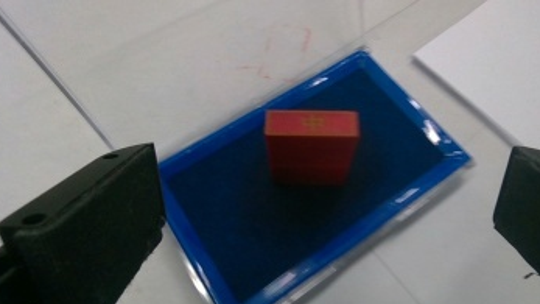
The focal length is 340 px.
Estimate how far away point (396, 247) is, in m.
0.158
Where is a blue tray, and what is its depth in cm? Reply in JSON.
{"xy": [263, 233], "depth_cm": 14.6}
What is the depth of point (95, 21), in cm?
21.0
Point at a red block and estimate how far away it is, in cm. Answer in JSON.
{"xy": [312, 136], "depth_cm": 12.4}
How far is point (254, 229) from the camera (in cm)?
14.6
